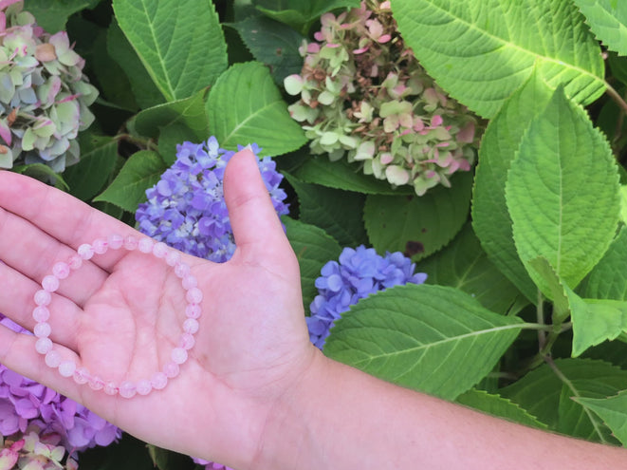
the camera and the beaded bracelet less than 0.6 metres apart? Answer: yep
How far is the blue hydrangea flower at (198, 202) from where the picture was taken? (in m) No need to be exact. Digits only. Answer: 0.47
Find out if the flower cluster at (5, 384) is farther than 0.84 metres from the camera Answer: nope
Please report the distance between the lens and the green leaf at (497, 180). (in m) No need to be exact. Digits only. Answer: 0.48
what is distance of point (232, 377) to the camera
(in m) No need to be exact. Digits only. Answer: 0.44
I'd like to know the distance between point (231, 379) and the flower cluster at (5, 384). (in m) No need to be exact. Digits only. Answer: 0.11
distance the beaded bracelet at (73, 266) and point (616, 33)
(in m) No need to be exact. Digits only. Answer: 0.29
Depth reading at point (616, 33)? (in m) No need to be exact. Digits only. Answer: 0.48
